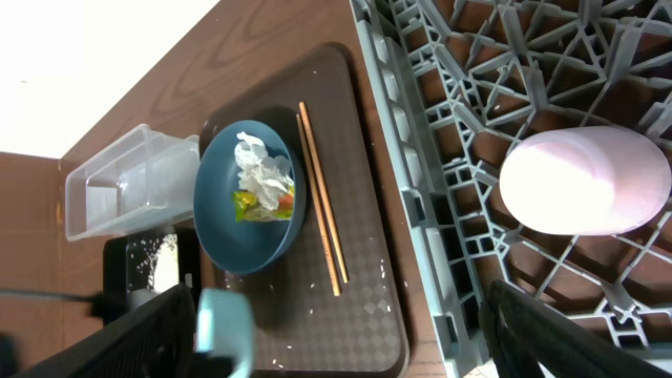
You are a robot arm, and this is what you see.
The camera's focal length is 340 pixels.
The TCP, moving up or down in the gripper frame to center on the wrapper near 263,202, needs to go 5 in down.
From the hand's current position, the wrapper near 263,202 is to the left.
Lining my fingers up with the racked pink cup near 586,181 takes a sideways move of 5 in to the right.
